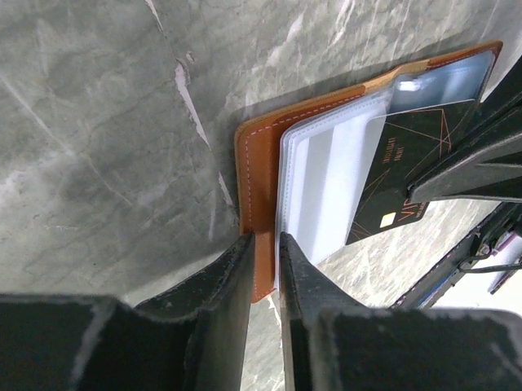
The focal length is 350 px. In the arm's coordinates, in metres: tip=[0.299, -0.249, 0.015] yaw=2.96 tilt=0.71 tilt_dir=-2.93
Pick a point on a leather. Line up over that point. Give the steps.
Leather: at (259, 130)
Where the gripper would land: (265, 238)
Error right in the image ≈ -0.003 m
Error up in the image ≈ 0.052 m
Image right, in the arm's axes = (cos(yaw), sin(yaw)) = (cos(2.96), sin(2.96)) = (-0.984, 0.181)
Image up, in the arm's axes = (-sin(yaw), cos(yaw)) = (-0.181, -0.984)
Move = error right · image right + error up · image up = -0.003 · (-0.984, 0.181) + 0.052 · (-0.181, -0.984) = (-0.006, -0.052) m
Target = tip + move = (0.299, -0.249) + (-0.006, -0.052) = (0.293, -0.301) m
Length of the move = √((-0.006)² + (-0.052)²) = 0.052 m
Lined up before moving (within 0.02 m)? 0.052 ≥ 0.02, so no
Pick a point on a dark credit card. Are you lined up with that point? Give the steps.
Dark credit card: at (421, 133)
Where the gripper would land: (265, 238)
Error right in the image ≈ 0.083 m
Error up in the image ≈ 0.029 m
Image right, in the arm's axes = (cos(yaw), sin(yaw)) = (cos(2.96), sin(2.96)) = (-0.984, 0.181)
Image up, in the arm's axes = (-sin(yaw), cos(yaw)) = (-0.181, -0.984)
Move = error right · image right + error up · image up = 0.083 · (-0.984, 0.181) + 0.029 · (-0.181, -0.984) = (-0.087, -0.014) m
Target = tip + move = (0.299, -0.249) + (-0.087, -0.014) = (0.212, -0.263) m
Length of the move = √((-0.087)² + (-0.014)²) = 0.088 m
Lined up (within 0.02 m)? 0.088 ≥ 0.02, so no
